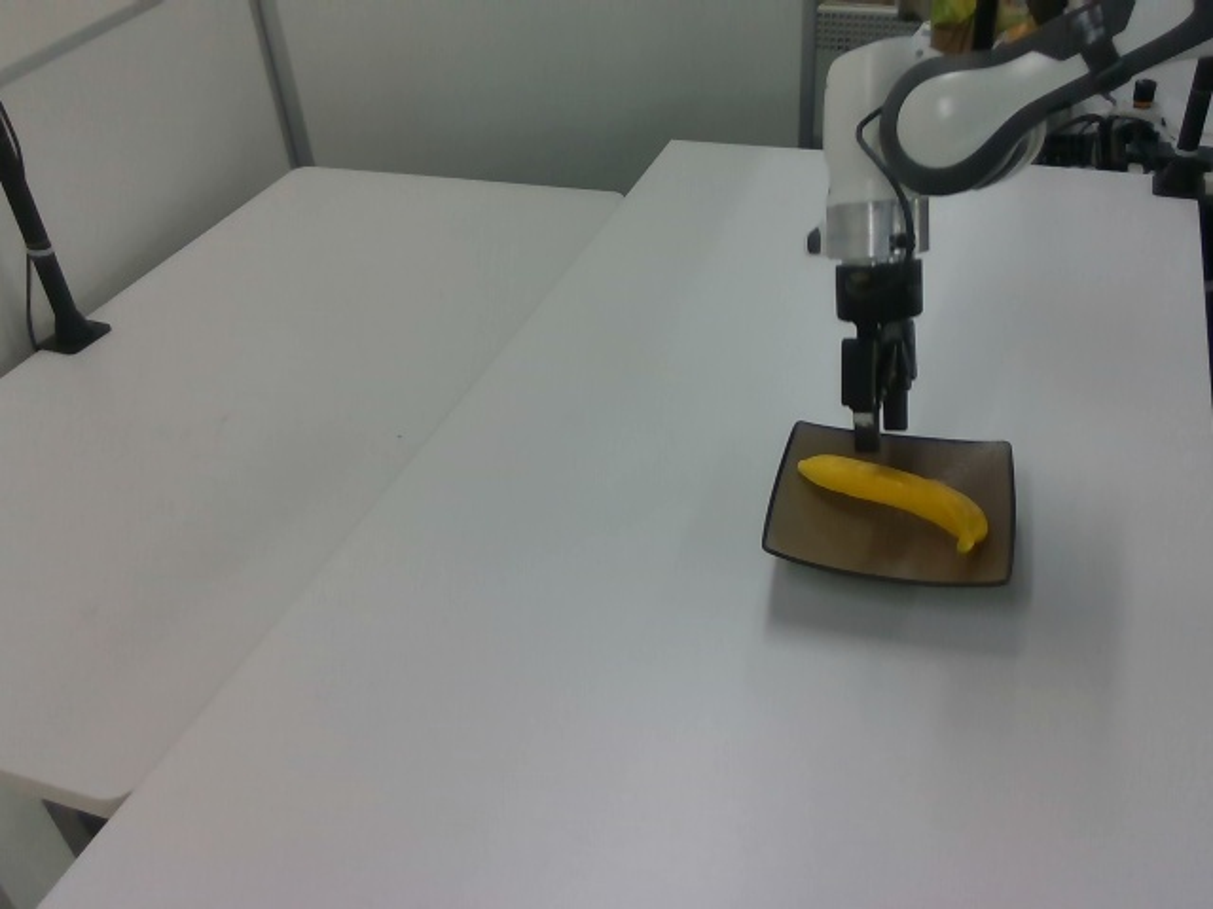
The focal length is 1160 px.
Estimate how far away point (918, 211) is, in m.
0.98
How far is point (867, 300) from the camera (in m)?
1.00
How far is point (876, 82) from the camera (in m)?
0.95
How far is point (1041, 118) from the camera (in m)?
0.84
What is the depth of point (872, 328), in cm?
100.1
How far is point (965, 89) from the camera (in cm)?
83.7
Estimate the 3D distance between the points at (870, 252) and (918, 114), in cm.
15.2
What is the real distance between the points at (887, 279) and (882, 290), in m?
0.01
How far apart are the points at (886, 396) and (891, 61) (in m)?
0.30
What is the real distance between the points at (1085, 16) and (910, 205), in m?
0.21
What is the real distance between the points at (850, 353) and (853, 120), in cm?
19.4
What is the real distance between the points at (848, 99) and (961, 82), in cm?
14.0
